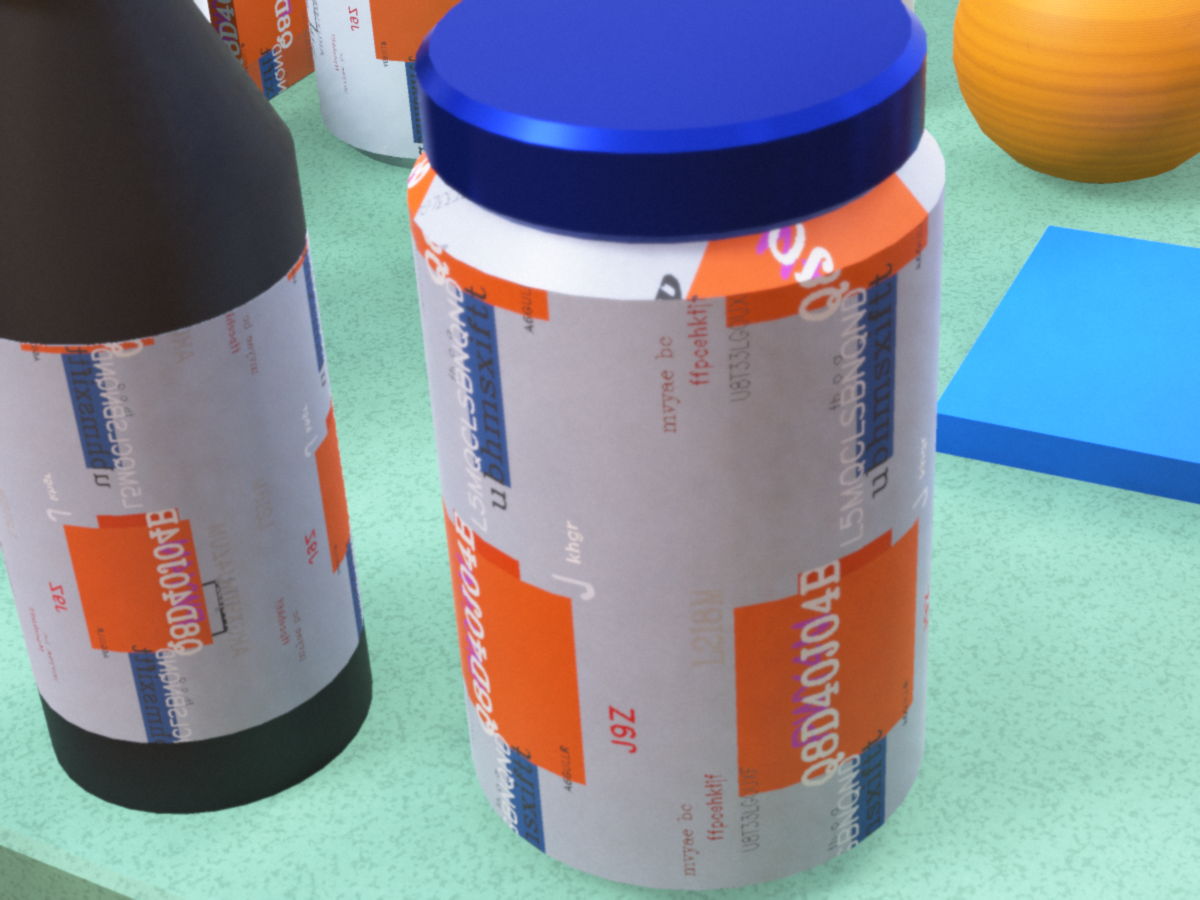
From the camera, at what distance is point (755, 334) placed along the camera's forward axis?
258 millimetres

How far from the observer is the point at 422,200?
0.277 metres

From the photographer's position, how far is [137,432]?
0.976 feet

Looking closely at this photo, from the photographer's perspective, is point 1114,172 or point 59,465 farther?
point 1114,172

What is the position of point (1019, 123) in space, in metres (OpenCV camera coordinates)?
(0.096, -0.075, 0.482)

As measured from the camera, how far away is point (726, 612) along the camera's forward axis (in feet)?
0.920

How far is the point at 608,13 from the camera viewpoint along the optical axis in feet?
0.917

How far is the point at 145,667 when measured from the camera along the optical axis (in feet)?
1.050

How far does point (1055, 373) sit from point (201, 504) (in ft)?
0.609

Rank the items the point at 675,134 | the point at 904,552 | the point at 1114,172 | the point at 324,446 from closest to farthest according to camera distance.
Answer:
the point at 675,134 < the point at 904,552 < the point at 324,446 < the point at 1114,172

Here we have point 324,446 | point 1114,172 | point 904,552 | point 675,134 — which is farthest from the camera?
point 1114,172

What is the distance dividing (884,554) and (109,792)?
0.133m

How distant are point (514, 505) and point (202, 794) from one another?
8.8 cm

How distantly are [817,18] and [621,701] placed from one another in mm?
95

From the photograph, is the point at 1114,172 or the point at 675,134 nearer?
the point at 675,134

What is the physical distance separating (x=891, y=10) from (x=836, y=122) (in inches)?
1.23

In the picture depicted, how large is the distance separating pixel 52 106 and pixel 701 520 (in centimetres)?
10.2

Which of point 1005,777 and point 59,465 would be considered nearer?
point 59,465

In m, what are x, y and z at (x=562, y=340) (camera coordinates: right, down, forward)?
(-0.005, -0.014, 0.261)

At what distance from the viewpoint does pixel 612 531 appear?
0.902 ft

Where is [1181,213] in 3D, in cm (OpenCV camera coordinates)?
(13.5, -5.5, 49.0)

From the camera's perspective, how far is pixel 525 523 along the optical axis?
28.1cm

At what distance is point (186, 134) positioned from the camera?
286 mm
